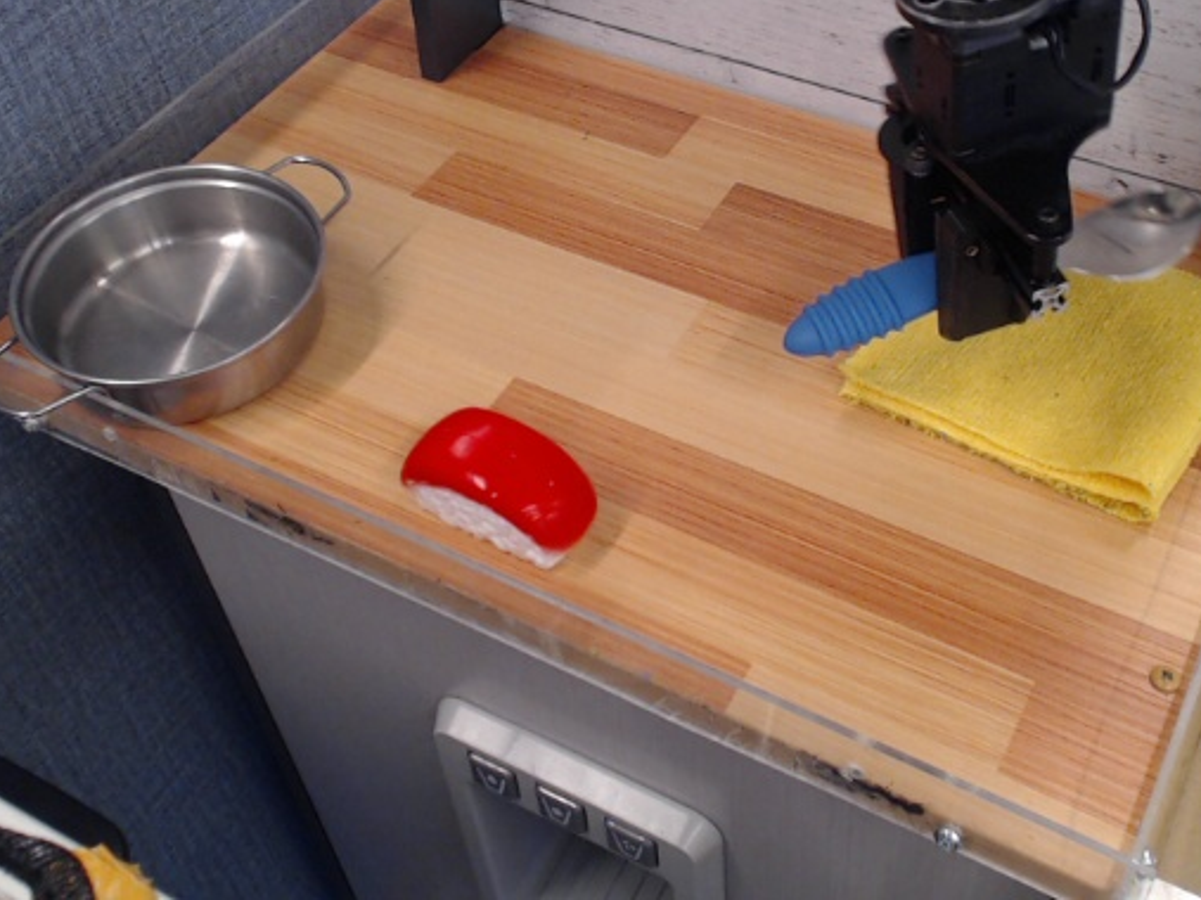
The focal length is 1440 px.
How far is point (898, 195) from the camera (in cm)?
42.6
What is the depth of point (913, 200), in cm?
42.4
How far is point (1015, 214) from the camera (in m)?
0.362
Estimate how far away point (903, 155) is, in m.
0.413
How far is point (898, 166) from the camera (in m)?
0.418
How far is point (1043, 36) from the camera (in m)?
0.362
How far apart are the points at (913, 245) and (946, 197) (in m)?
0.018
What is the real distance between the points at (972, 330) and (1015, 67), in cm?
8.0
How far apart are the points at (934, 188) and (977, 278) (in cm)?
4.3
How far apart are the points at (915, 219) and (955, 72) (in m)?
0.074
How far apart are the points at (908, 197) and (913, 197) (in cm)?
0.2
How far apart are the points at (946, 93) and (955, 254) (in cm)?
4.6
